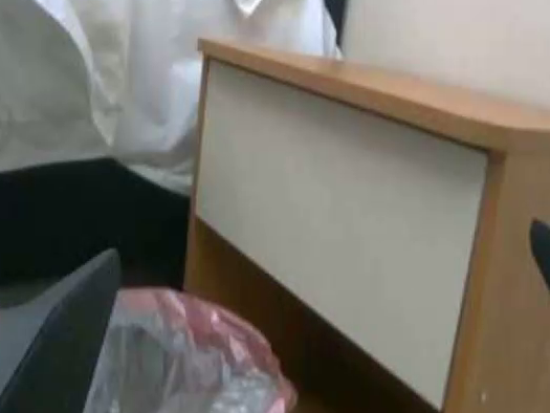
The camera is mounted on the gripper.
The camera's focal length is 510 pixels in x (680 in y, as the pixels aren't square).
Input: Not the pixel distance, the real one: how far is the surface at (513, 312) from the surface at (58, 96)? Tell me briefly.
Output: Looks like 18.1 inches.
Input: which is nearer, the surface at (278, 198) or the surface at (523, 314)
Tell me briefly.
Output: The nearer one is the surface at (523, 314).
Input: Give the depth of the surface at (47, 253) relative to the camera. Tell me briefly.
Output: Close to 24.8 inches.
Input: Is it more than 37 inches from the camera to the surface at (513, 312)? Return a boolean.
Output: false
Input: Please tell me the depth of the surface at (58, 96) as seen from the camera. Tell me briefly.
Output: 21.0 inches or so.
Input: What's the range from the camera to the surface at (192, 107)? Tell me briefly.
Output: Around 27.0 inches.
